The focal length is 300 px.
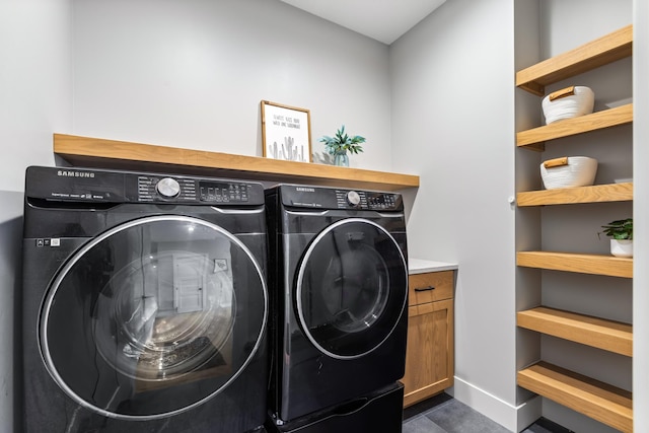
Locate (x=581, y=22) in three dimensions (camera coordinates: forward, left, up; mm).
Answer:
(1550, -1329, 1001)

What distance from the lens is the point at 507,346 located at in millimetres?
1634

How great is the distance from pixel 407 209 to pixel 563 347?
1.23m

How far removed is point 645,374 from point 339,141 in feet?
6.11

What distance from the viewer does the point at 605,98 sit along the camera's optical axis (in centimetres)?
147

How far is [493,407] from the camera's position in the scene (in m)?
1.69

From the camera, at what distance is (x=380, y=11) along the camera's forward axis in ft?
6.95

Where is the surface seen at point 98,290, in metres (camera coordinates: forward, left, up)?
(0.83, 0.62, -0.20)

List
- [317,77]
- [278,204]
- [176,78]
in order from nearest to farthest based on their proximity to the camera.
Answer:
[278,204], [176,78], [317,77]

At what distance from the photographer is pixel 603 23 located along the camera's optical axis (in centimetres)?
147

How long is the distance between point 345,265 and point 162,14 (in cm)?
172

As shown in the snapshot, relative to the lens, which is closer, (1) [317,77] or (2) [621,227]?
(2) [621,227]

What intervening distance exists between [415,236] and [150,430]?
1899mm

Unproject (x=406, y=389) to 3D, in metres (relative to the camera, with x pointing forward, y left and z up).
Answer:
(1.69, -0.46, -0.98)

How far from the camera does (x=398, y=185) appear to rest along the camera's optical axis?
7.12 ft

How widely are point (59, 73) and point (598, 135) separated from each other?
2.49m

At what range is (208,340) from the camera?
3.21 feet

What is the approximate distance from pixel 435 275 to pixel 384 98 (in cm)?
151

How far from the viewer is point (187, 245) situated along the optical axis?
0.94 metres

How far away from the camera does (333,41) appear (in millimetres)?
2256

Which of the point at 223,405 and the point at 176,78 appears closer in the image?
the point at 223,405

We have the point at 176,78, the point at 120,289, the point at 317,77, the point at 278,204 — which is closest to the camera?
the point at 120,289

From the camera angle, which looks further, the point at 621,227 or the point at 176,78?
the point at 176,78
